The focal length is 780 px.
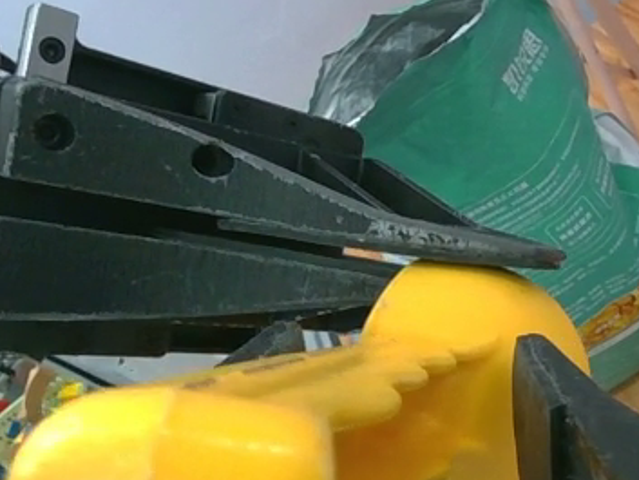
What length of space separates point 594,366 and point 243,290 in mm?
445

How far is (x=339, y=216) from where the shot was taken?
175 millimetres

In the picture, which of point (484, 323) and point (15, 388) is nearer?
point (484, 323)

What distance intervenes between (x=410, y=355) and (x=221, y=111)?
9.7 centimetres

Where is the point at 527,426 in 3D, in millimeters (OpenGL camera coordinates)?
(30, -27, -110)

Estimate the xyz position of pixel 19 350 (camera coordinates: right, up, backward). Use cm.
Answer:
(-6.5, -2.5, -18.3)

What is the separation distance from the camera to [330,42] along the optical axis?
90.3 centimetres

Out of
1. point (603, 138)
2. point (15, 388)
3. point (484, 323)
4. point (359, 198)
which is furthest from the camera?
point (15, 388)

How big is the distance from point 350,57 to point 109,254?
11.58 inches

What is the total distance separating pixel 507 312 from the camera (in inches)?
6.35

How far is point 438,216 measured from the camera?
205mm

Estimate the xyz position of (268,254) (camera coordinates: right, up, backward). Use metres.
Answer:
(-0.011, -0.003, -0.180)

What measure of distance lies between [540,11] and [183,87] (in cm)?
26.0

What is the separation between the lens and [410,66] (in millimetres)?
384

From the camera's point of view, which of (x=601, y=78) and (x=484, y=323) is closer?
(x=484, y=323)

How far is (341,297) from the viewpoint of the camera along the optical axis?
6.94 inches

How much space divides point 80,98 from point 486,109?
0.267 m

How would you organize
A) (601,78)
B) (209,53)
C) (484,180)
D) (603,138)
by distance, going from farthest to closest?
(209,53), (601,78), (603,138), (484,180)

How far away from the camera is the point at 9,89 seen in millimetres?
171

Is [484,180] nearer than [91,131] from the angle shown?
No

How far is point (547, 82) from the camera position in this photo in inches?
16.32

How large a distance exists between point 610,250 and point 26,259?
1.234ft

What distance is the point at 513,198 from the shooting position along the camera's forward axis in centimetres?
42.8
